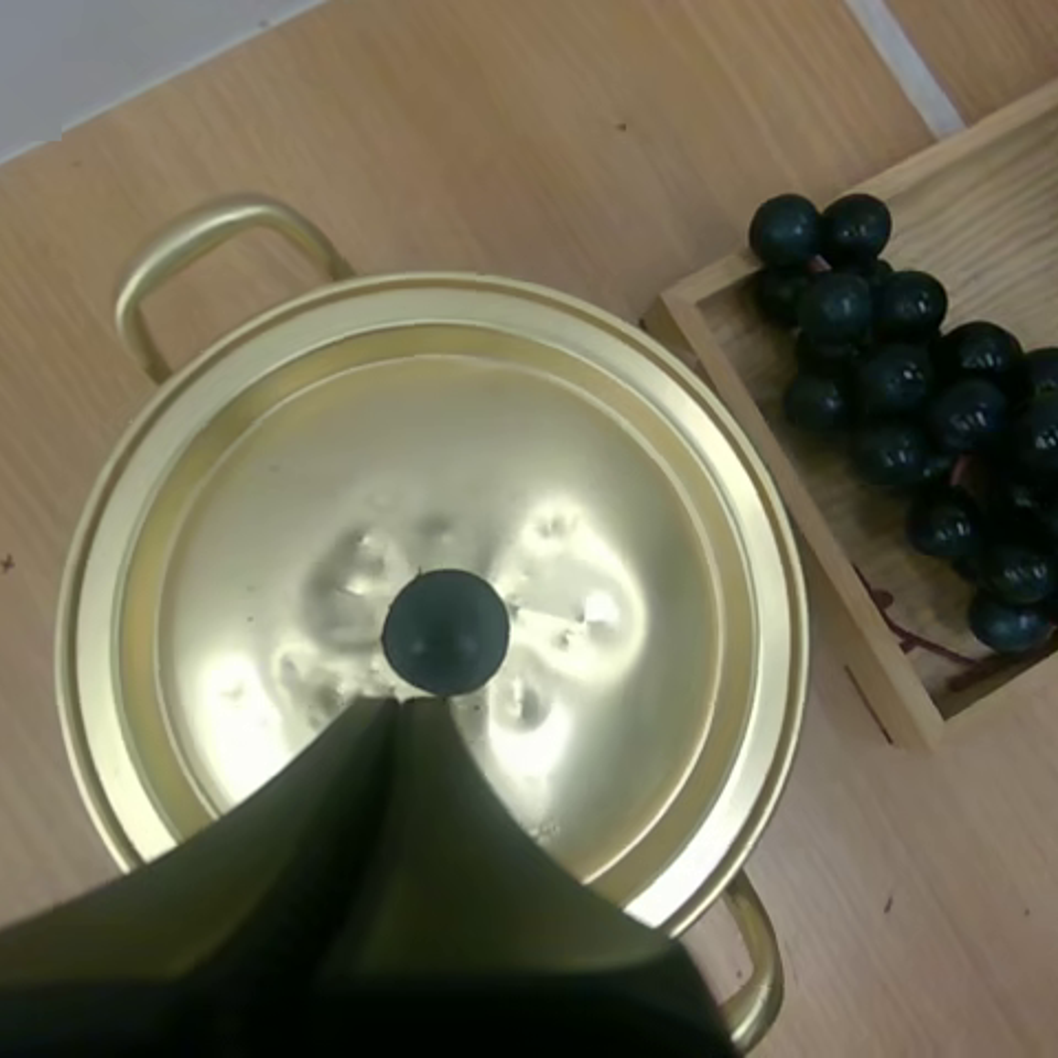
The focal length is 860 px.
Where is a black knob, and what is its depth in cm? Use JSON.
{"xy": [446, 629], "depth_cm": 16.9}
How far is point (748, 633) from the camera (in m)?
0.203
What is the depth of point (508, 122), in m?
0.286
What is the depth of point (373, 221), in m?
0.281
